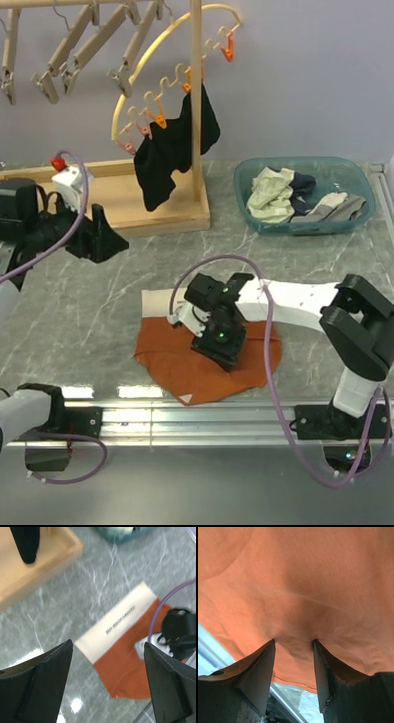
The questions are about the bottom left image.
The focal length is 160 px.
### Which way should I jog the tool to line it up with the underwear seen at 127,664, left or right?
right

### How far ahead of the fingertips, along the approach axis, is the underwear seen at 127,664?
12.1 centimetres

